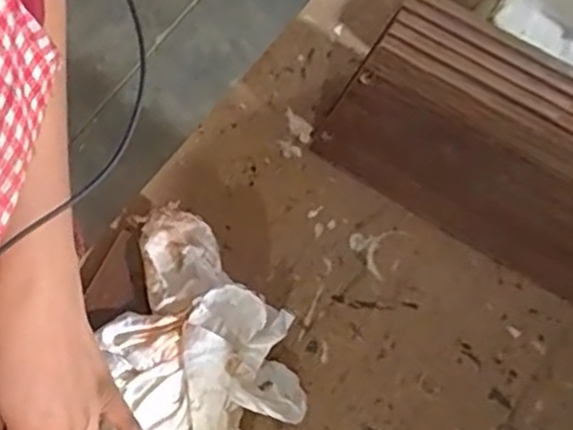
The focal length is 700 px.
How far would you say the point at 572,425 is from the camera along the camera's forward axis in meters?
0.61

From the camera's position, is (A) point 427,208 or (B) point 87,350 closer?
(B) point 87,350

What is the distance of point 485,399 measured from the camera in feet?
1.94

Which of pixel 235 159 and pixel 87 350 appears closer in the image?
pixel 87 350

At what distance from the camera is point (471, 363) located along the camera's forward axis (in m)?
0.60

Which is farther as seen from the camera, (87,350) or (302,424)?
(302,424)

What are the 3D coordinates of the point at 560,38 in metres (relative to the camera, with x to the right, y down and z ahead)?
(0.190, -0.128, 0.617)

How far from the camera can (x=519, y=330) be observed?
0.62 metres

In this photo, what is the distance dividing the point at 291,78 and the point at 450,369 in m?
0.28

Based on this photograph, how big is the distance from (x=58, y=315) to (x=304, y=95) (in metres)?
0.34

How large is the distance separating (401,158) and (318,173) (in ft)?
0.21

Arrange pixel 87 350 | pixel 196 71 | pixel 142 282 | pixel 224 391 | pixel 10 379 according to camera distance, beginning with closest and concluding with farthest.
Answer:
pixel 10 379, pixel 87 350, pixel 224 391, pixel 142 282, pixel 196 71

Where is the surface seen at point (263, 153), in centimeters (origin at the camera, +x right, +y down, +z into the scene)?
(-2.4, -5.1, 61.3)

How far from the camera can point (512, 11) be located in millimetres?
623

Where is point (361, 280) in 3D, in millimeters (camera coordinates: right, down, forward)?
(53, 53, 597)

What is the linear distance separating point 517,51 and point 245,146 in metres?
0.20

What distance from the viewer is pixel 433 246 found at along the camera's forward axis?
629 mm

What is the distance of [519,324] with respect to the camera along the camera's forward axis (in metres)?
0.62

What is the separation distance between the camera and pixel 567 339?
0.63 meters

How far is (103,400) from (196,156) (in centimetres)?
24.8

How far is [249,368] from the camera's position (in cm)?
51.4

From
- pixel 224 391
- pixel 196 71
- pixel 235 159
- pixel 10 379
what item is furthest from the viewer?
pixel 196 71

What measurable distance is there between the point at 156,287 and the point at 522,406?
0.30m
